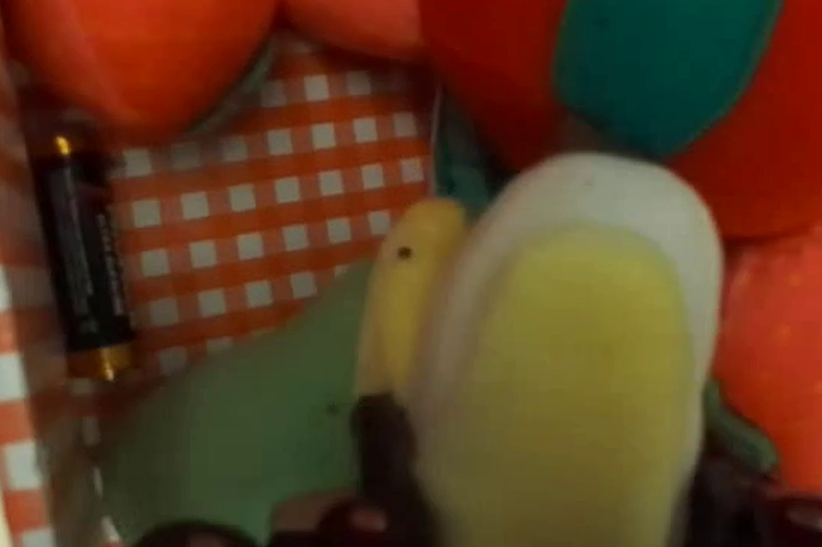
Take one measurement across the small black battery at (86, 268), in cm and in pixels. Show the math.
Real size: about 4.9 cm
Opposite edges: (62, 120), (105, 382)
Size in the image = sqrt((105 - 62)^2 + (382 - 120)^2) = 266 px
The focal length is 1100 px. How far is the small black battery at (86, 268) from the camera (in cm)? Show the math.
Depth = focal length * real size / size in the image = 1100 * 4.9 / 266 = 20.3 cm
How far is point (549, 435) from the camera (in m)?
0.14
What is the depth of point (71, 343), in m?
0.21
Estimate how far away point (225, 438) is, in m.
0.18
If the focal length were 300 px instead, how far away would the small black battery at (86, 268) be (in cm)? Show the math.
Depth = focal length * real size / size in the image = 300 * 4.9 / 266 = 5.5 cm
